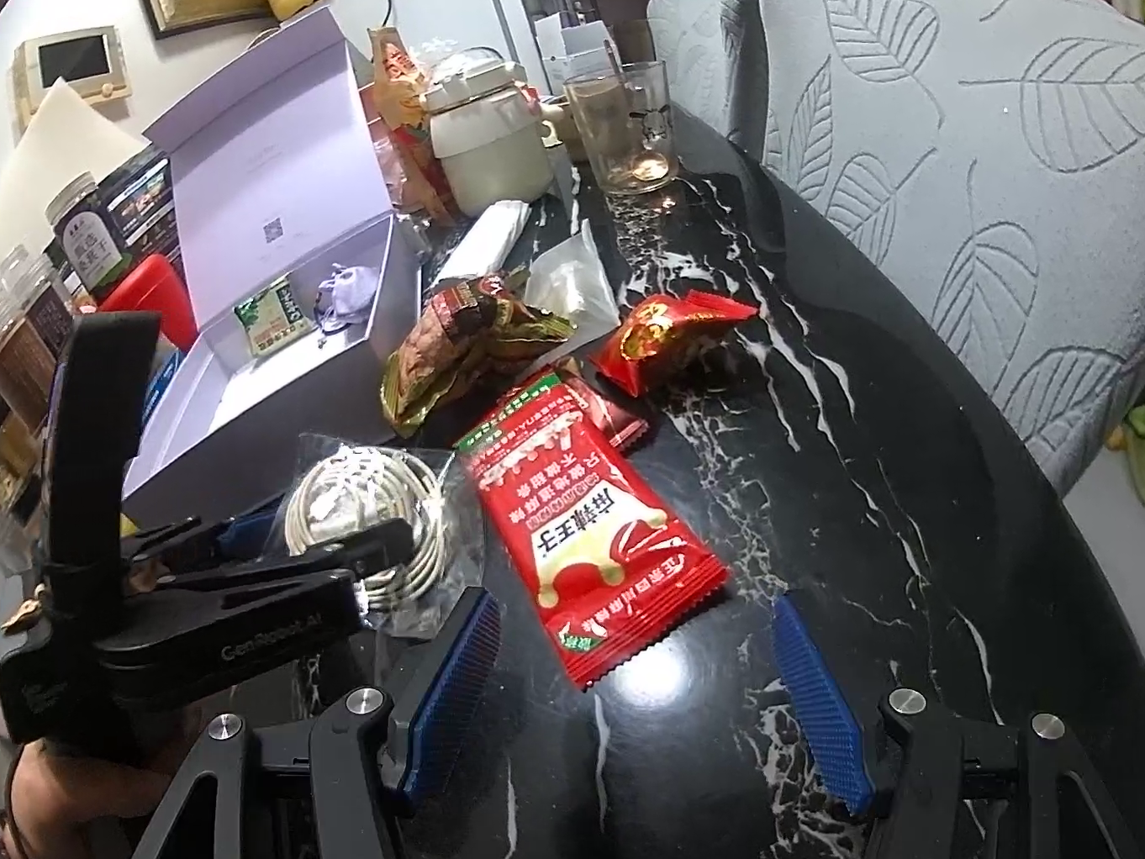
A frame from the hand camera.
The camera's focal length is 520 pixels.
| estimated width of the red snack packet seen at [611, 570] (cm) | 5.5 |
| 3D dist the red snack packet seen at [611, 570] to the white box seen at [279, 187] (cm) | 44.6 |
